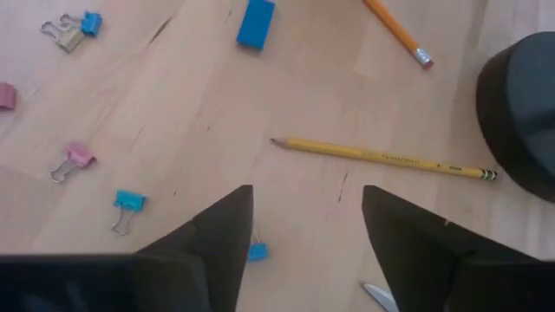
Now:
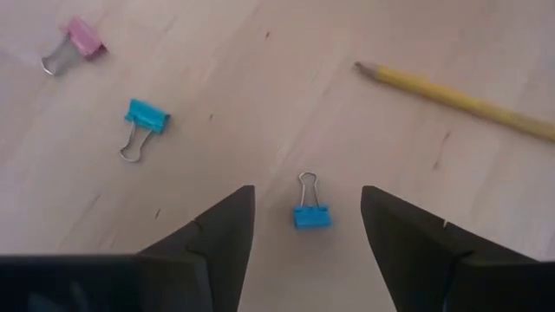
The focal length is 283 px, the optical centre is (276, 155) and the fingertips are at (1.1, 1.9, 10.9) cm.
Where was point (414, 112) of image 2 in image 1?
[319, 164]
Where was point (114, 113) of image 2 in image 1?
[105, 202]
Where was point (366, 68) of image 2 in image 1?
[278, 141]
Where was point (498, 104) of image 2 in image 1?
[376, 149]
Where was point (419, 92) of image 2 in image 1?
[318, 151]
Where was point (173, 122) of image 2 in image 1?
[149, 202]
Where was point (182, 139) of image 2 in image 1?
[156, 213]
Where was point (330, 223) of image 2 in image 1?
[267, 255]
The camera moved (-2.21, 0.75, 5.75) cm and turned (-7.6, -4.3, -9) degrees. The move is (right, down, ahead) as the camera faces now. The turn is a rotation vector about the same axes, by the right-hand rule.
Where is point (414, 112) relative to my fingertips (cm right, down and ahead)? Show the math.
In image 1: (319, 164)
Lens distortion: small
With the camera's turn undone = (319, 164) rotated by (7.6, 4.3, 9) degrees = (342, 135)
Disparity in x = 342 - 414 = -72 px
Pixels from centre = 342 - 276 = 66 px
Depth = (focal length · move right - pixels from centre · move ahead) / disparity = (283 · (-2.21) - 66 · 5.75) / (-72) = (-625.43 - 379.5) / (-72) = -1004.93 / (-72) = 14.0 cm
Right of the camera ≈ 6.9 cm
Down from the camera ≈ -2.2 cm
From the fingertips = (right, down, depth) - fingertips = (6.9, -2.2, 14.0) - (1.1, 1.9, 10.9) = (5.8, -4.1, 3.1) cm
Between the fingers? no
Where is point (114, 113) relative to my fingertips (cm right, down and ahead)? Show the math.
In image 1: (105, 202)
Lens distortion: small
With the camera's turn undone = (105, 202) rotated by (7.6, 4.3, 9) degrees = (132, 139)
Disparity in y = 139 - 113 = 26 px
Pixels from centre = 139 - 155 = -16 px
Depth = (focal length · move down - pixels from centre · move ahead) / disparity = (283 · 0.75 - (-16) · 5.75) / 26 = (212.25 - (-92)) / 26 = 304.25 / 26 = 11.7 cm
Right of the camera = (x - centre x) · depth / focal length = (114 - 276) · 11.7 / 283 = -6.7 cm
Down from the camera = (y - centre y) · depth / focal length = (113 - 155) · 11.7 / 283 = -1.7 cm
From the fingertips = (right, down, depth) - fingertips = (-6.7, -1.7, 11.7) - (1.1, 1.9, 10.9) = (-7.8, -3.6, 0.8) cm
Between the fingers? no
